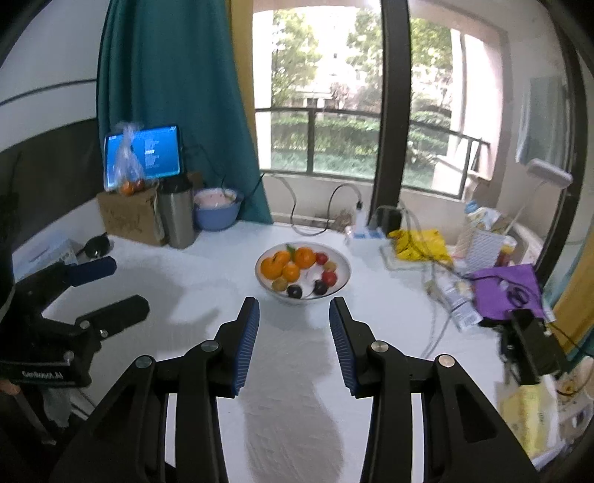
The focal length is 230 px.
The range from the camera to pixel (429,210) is 173.7 centimeters.
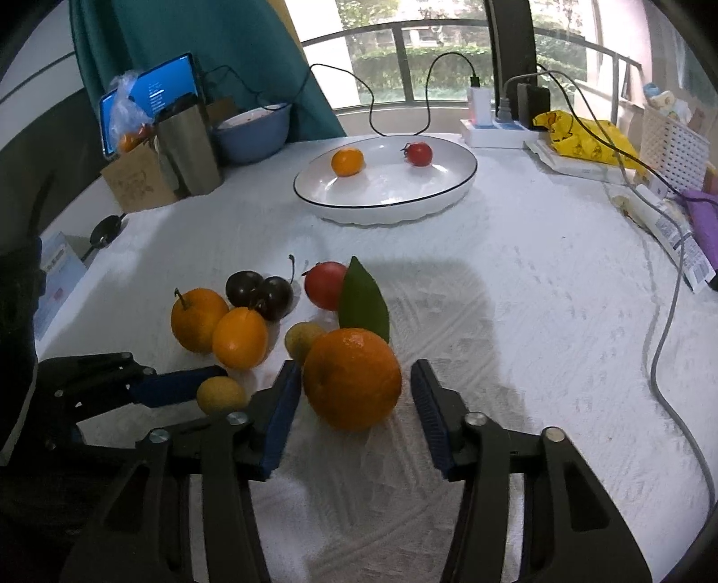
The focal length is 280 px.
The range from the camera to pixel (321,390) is 10.3 centimeters.
